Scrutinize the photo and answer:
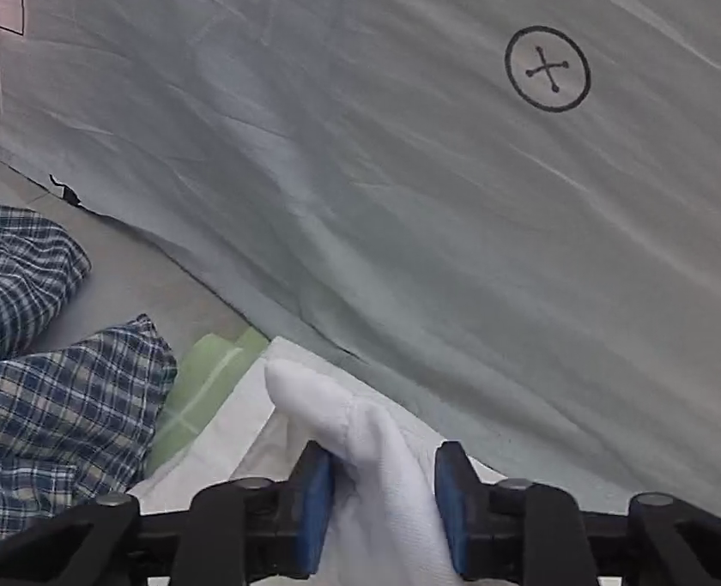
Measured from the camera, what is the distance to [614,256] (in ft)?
0.705

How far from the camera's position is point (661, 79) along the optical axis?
0.174 meters

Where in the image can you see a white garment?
(377, 480)

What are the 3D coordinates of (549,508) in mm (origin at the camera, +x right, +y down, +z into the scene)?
(29, 33, 93)

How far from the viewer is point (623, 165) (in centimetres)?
19.6

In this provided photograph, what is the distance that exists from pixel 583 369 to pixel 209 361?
15.8cm

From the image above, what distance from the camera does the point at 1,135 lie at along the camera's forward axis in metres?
0.410

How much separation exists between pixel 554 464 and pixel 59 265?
0.257m

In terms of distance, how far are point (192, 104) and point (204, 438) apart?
0.549 ft

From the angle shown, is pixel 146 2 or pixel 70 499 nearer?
pixel 70 499

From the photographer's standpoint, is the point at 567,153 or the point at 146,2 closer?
the point at 567,153

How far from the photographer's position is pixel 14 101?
39.7 cm

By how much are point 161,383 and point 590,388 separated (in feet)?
0.565

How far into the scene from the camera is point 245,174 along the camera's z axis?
300 millimetres

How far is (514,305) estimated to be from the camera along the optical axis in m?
0.247

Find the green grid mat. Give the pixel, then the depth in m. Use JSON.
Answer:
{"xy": [205, 368], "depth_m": 0.274}

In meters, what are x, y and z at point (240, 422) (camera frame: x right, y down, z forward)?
(-0.050, 0.053, 0.259)

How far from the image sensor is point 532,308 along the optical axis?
24.4 centimetres

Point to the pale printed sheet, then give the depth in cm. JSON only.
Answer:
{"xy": [471, 67], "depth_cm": 20.7}

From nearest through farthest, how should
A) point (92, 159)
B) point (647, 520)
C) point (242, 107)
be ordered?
point (647, 520) → point (242, 107) → point (92, 159)
